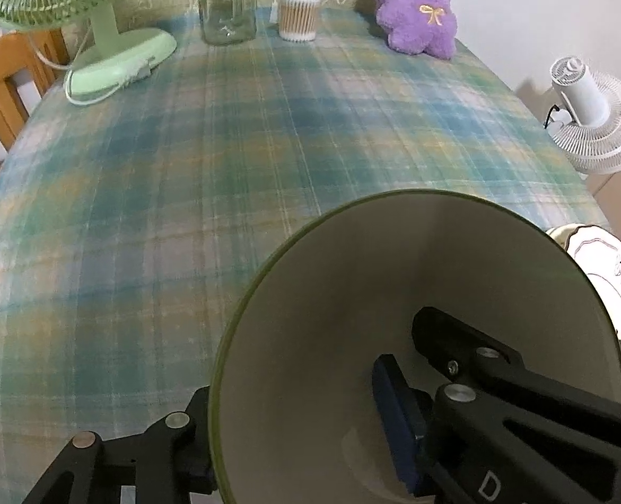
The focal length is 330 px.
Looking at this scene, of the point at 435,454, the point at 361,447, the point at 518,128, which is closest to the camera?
the point at 435,454

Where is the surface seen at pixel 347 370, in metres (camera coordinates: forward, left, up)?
(0.112, -0.013, -0.043)

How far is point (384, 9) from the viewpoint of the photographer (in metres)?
0.376

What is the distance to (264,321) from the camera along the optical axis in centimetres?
8.1

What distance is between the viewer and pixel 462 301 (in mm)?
113

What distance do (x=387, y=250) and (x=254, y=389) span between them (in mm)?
60

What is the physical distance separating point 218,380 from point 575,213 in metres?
0.379

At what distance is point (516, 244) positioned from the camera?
0.095m

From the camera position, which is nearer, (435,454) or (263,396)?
(435,454)

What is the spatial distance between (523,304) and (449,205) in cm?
4.8

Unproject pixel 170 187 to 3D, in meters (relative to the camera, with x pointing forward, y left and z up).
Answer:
(0.229, 0.106, 0.050)

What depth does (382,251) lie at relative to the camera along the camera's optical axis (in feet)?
0.341

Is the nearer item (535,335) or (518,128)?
(535,335)

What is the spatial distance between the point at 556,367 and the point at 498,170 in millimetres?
248

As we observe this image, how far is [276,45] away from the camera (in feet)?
1.220

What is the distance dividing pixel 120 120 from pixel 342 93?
23.1cm

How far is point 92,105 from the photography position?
288 mm

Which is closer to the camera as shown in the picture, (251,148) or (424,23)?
(251,148)

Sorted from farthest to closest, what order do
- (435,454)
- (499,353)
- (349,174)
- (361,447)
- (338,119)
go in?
1. (338,119)
2. (349,174)
3. (361,447)
4. (499,353)
5. (435,454)

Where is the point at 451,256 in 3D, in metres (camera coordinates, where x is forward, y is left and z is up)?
(0.107, -0.049, -0.001)

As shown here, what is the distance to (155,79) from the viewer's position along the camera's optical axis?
0.316 m

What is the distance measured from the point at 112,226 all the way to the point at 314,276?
18.7 centimetres

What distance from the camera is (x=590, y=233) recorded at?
0.593 feet
